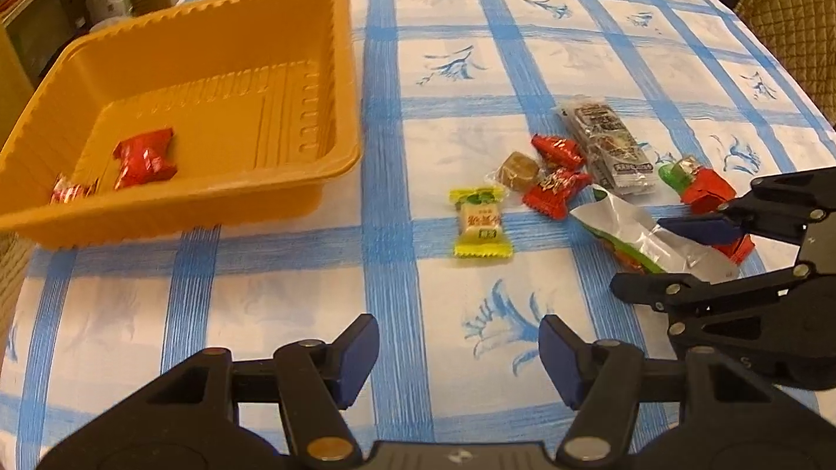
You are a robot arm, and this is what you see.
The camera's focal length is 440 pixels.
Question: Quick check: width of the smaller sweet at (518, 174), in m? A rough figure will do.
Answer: 0.02 m

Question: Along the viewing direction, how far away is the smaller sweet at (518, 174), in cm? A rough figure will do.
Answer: 27 cm

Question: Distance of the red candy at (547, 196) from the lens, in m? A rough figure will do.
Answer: 0.26 m

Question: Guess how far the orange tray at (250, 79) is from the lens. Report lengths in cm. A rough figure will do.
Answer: 32 cm

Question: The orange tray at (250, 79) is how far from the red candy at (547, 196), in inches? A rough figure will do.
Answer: 10 in

